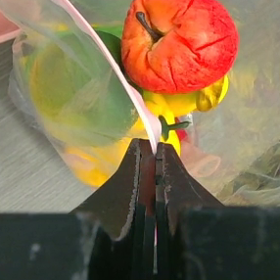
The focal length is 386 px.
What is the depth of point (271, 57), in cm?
22.9
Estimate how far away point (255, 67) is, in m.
0.24
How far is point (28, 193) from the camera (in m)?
0.40
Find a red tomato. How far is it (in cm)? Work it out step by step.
Pixel: (178, 38)
Opposite edges: (123, 30), (236, 50)
Apparent size = √((236 − 123)² + (50 − 30)²) = 115 px
Actual size ≈ 6.5 cm
Distance = focal length × actual size ÷ apparent size = 386 × 6.5 ÷ 115 = 21.8 cm
